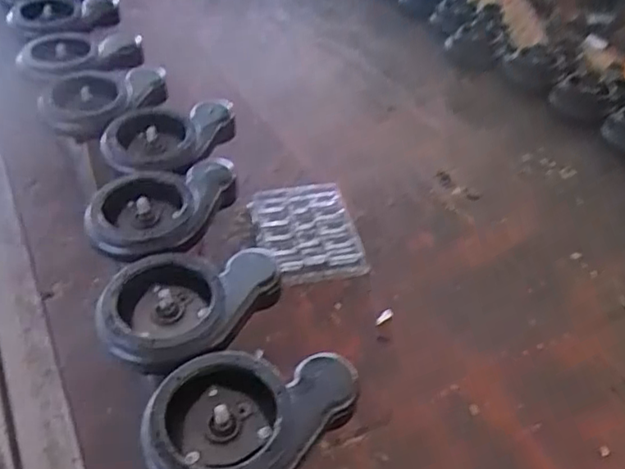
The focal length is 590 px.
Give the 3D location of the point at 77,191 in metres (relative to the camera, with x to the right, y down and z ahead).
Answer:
(-0.336, -0.062, 0.850)

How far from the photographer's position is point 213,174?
66.8 centimetres

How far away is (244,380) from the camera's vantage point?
488mm

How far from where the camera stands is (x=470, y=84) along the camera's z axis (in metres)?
1.242

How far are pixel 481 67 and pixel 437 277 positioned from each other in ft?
2.208

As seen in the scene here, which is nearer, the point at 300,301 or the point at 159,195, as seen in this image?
the point at 159,195

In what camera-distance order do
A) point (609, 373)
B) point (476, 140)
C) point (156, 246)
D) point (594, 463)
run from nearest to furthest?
point (156, 246)
point (594, 463)
point (609, 373)
point (476, 140)

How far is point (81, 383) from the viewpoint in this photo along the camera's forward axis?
67.5 centimetres

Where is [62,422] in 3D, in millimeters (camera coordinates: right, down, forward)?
(-269, 203, 641)

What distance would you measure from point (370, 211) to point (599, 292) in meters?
0.339

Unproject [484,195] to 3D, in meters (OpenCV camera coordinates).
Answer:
(0.284, -0.064, 0.983)

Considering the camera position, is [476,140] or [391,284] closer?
[391,284]

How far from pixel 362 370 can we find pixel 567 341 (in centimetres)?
27.0

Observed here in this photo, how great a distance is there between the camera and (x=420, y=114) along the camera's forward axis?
113.4 cm

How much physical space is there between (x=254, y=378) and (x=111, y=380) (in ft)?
0.856

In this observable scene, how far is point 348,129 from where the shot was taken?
1012 millimetres

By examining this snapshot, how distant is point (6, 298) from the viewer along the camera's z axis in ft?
2.466

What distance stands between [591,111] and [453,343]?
2.114 feet

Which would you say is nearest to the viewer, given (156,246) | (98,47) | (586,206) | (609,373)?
(156,246)

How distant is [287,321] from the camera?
2.499 feet

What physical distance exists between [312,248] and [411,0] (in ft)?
3.211

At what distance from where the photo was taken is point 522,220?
3.070 feet
